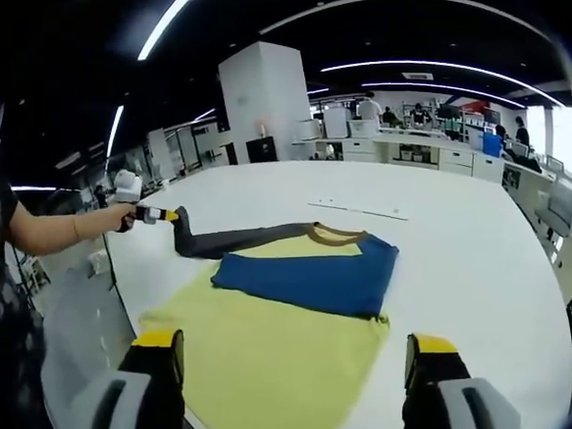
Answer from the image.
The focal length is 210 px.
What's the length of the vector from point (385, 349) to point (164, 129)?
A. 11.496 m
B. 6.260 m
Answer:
B.
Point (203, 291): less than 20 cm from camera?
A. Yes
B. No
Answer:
B.
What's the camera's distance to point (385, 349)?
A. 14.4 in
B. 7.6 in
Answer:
B.
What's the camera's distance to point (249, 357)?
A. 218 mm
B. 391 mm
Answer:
A.
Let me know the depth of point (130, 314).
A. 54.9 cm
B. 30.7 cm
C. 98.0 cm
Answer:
B.
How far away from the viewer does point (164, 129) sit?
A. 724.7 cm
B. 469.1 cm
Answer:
B.
